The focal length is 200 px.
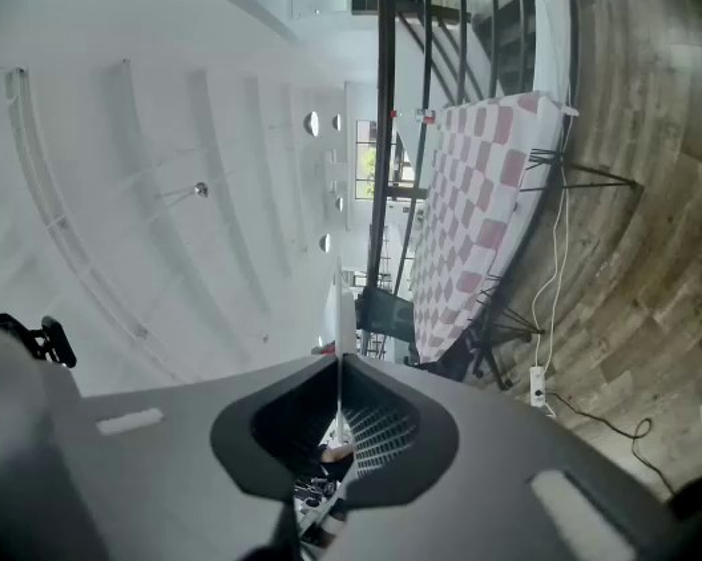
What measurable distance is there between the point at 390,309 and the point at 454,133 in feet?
4.072

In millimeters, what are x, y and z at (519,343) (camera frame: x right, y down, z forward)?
(1159, 458, 1155)

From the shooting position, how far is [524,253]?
1167mm

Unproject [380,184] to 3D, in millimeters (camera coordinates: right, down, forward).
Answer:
(181, -569, 1108)

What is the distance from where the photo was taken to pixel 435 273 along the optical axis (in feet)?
2.977

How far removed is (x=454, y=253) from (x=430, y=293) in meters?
0.320

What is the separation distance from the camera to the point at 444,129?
0.715 meters

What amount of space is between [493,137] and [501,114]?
0.210 ft

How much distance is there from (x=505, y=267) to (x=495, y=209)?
1.118m

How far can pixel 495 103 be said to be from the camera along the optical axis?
13.51 inches

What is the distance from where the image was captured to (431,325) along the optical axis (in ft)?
2.978

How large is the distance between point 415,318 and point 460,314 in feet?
1.555

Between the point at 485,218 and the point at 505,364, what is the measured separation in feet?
4.575

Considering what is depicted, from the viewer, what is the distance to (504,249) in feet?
4.203

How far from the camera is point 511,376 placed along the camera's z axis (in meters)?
1.200

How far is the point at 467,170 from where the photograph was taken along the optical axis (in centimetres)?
56.6

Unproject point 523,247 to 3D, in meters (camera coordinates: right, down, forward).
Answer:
(1.190, -0.200, 1.143)

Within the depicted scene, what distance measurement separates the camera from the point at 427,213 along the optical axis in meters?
1.048
